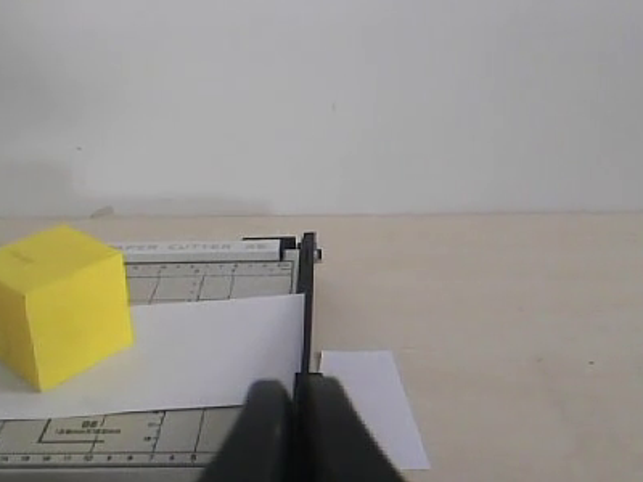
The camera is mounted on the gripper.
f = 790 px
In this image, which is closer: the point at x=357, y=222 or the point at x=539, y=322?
Going with the point at x=539, y=322.

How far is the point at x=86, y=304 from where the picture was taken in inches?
16.8 inches.

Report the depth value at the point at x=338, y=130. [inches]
25.9 inches, roughly.

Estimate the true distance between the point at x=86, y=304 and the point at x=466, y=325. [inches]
I'd say 9.8 inches.

